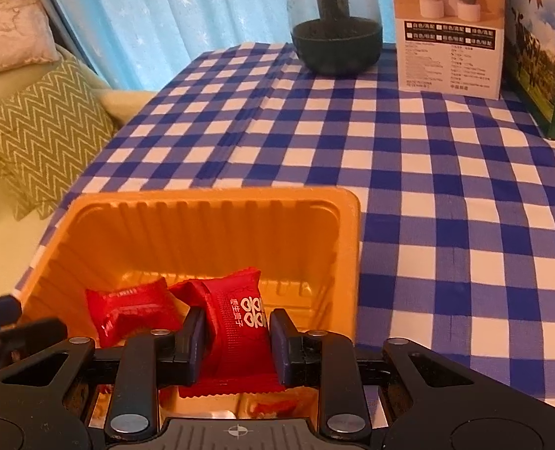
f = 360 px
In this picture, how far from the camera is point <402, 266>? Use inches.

About 10.0 in.

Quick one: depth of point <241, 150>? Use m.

About 0.377 m.

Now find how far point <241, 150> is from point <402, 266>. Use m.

About 0.206 m.

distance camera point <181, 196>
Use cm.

About 24.3 cm.

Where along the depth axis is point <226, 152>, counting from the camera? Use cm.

About 37.7 cm.

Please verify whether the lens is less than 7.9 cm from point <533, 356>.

Nope.

